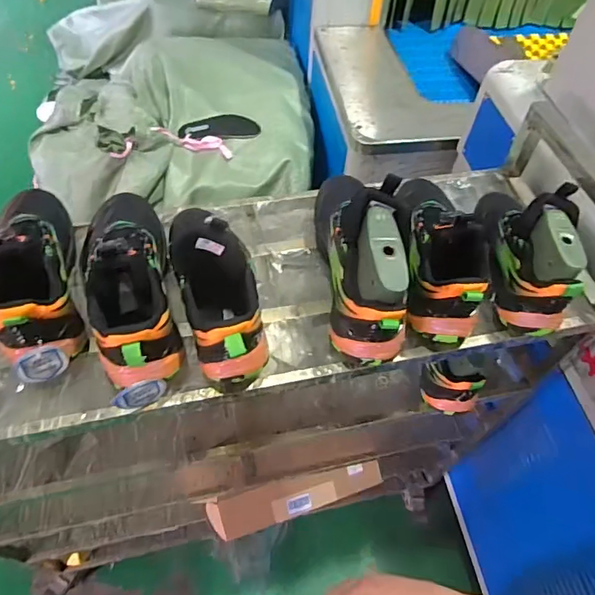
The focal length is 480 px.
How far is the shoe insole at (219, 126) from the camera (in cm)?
130.3
